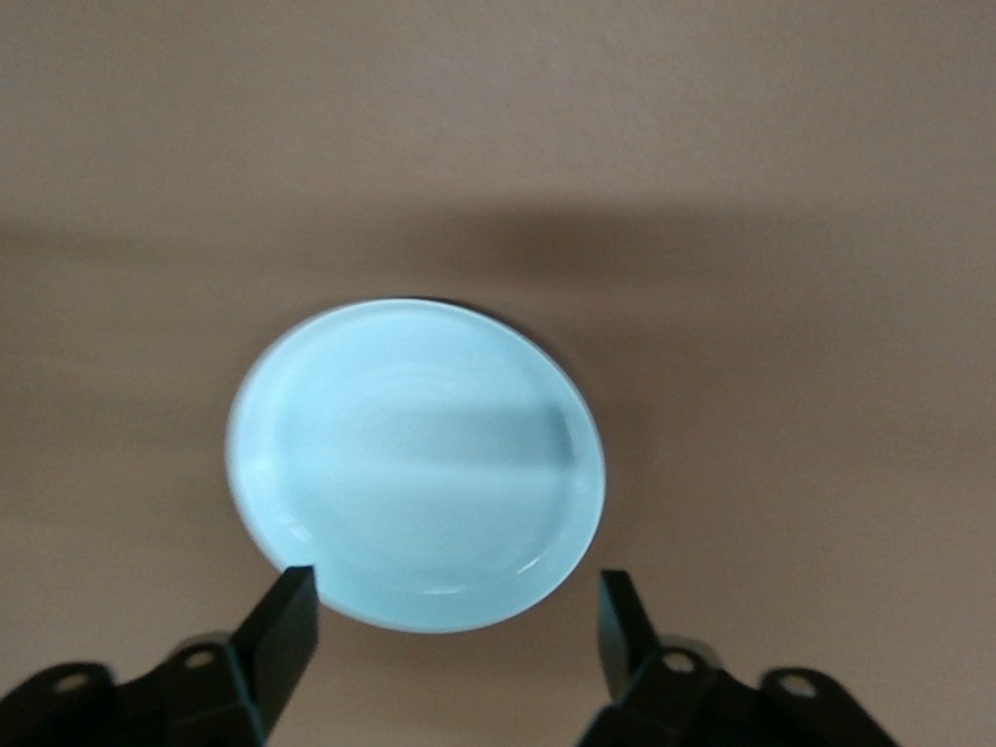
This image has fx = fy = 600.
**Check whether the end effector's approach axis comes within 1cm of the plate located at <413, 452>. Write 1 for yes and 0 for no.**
0

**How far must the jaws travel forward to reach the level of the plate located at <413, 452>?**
15.0cm.

